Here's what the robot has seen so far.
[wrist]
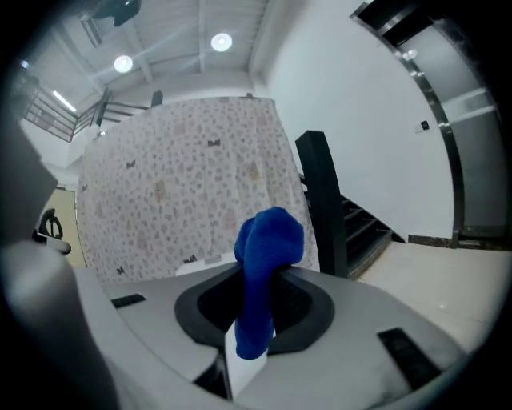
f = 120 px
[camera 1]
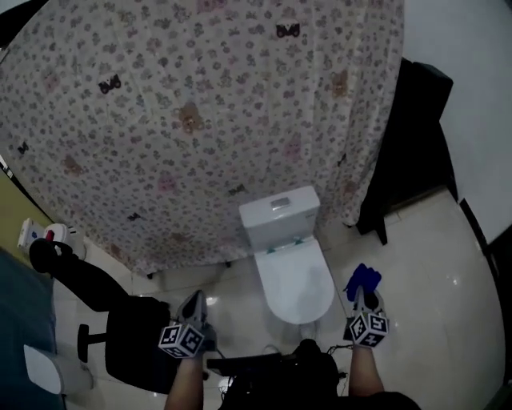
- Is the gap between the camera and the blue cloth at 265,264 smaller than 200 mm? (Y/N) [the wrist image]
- Y
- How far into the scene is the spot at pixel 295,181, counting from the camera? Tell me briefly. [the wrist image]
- 865 mm, roughly.
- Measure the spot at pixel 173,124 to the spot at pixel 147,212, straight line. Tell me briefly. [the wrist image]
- Close to 600 mm.
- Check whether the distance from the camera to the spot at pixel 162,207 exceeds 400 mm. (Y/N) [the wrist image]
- Y
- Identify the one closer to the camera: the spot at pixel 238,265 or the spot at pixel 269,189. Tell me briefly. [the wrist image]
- The spot at pixel 238,265 is closer to the camera.
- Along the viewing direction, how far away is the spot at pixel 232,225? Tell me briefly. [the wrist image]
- Approximately 730 mm.
